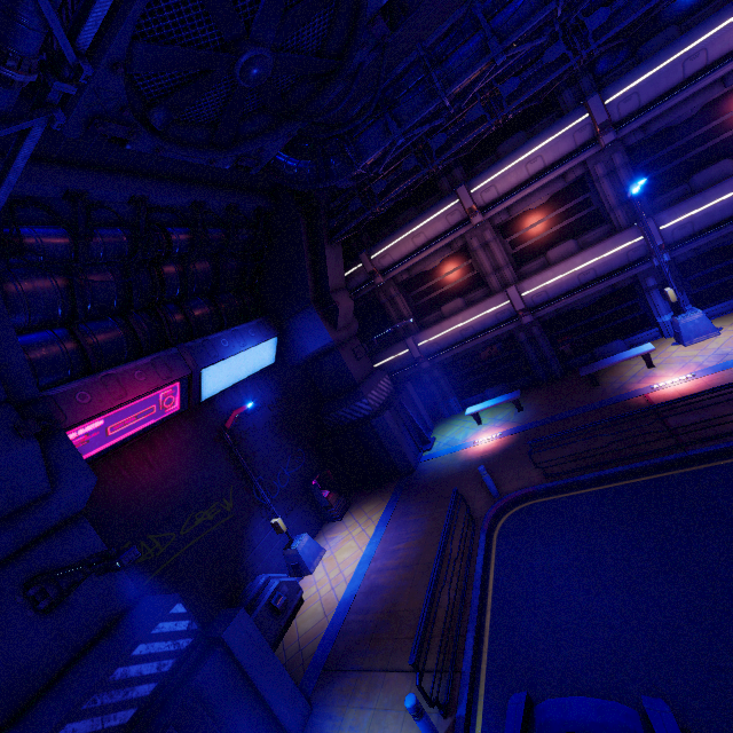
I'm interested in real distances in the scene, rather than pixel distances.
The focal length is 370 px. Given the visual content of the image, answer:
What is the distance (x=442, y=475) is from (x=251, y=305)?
1055 centimetres

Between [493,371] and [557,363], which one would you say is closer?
[557,363]

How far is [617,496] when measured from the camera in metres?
9.01

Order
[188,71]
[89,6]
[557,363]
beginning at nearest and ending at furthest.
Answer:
[89,6] < [188,71] < [557,363]

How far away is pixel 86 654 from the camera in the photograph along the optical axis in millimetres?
6020

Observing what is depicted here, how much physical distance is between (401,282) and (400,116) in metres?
9.70

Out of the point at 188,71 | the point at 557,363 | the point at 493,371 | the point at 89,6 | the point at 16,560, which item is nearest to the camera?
the point at 89,6

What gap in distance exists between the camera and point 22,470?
577 cm

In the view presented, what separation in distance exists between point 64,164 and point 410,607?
503 inches

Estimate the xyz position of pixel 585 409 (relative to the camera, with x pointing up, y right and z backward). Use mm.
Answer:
(-1516, 7742, -12938)

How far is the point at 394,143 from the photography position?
9.02 m

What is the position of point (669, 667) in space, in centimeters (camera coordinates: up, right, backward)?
(-457, 460, -557)

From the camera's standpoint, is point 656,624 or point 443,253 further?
point 443,253

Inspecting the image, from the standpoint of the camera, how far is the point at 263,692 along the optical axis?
7168mm

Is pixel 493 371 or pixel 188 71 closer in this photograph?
pixel 188 71

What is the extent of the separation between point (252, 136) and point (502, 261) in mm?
11236

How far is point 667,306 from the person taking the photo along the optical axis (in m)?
14.4

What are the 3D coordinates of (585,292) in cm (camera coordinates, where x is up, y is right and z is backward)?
(297, 883, -1476)

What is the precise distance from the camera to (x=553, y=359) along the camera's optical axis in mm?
16547

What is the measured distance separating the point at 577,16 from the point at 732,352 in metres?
11.0

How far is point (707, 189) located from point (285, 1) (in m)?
14.4

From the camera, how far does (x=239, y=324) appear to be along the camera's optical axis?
14.5m

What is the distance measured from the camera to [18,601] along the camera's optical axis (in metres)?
5.66
